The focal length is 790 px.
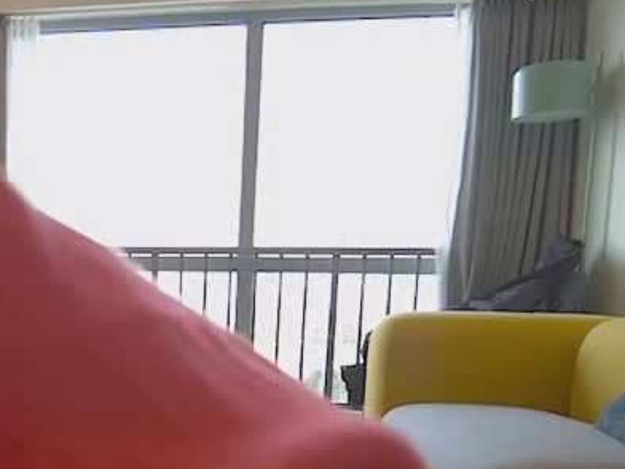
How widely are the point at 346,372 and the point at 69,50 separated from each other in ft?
6.402

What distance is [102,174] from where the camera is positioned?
369.5cm

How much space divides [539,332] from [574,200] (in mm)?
1151

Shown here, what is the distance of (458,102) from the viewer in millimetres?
3821

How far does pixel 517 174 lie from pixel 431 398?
53.12 inches

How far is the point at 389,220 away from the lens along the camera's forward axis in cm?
385.5

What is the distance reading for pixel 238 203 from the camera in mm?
3770

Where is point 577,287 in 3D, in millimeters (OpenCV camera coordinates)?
(982, 223, 3466)

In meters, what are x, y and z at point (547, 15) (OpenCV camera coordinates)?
(0.931, -0.897, 3.877)

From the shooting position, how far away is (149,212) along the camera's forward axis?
371.0 cm

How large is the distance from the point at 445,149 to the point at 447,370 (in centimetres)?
137.3

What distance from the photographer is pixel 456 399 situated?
275.1cm

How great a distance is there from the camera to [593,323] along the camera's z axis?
9.055ft

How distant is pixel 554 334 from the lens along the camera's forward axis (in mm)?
2756

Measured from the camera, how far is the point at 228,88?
12.530 ft

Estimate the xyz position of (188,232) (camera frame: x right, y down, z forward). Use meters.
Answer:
(-0.560, -0.018, 3.727)
